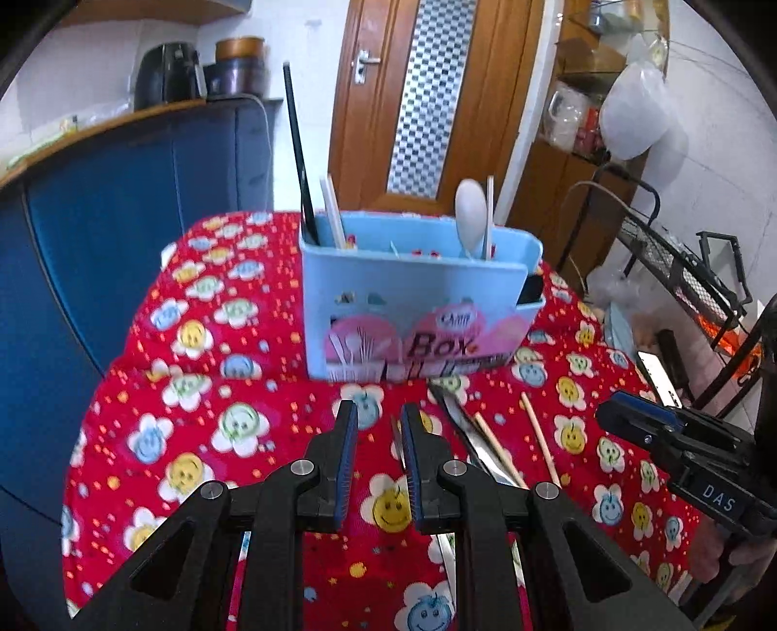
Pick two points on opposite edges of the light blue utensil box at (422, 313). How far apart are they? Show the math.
Real size ~ 12.4 cm
Edges: (421, 216), (423, 377)
Size in the image = sqrt((423 - 421)**2 + (377 - 216)**2) = 161 px
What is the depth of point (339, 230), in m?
0.196
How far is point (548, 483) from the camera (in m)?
0.065
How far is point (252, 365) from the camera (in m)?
0.236
